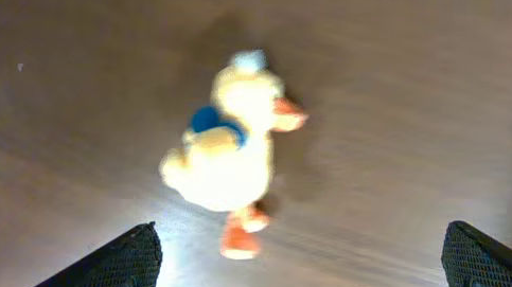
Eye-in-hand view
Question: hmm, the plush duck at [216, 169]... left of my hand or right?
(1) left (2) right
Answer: (1) left

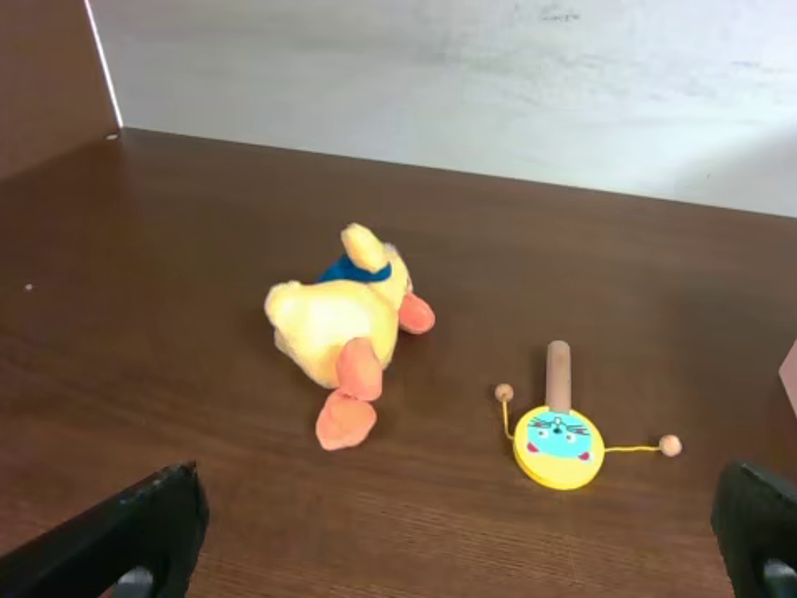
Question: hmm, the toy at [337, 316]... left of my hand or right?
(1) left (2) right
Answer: (1) left

